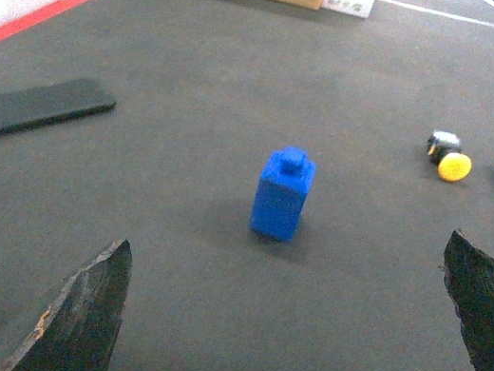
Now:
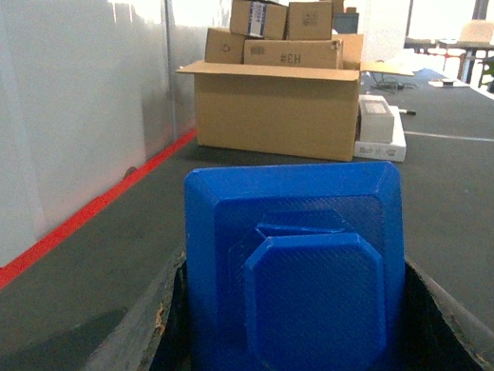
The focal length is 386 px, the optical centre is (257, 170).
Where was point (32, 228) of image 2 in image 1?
out of view
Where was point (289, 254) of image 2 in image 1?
moved
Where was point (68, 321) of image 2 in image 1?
[41, 82]
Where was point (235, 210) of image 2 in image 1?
moved
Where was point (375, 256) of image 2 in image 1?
on the gripper
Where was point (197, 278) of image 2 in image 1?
on the gripper
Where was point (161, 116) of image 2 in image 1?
out of view
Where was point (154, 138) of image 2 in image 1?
out of view
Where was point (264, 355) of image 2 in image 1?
moved
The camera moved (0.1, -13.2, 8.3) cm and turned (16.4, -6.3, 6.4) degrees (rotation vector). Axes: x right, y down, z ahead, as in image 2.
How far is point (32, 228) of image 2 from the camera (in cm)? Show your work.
Same point in image 1: out of view, so can't triangulate
Depth by eye ≈ 69.2 cm
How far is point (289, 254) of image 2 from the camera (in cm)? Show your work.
Same point in image 1: it moved, so can't triangulate
Depth by eye ≈ 6.8 cm
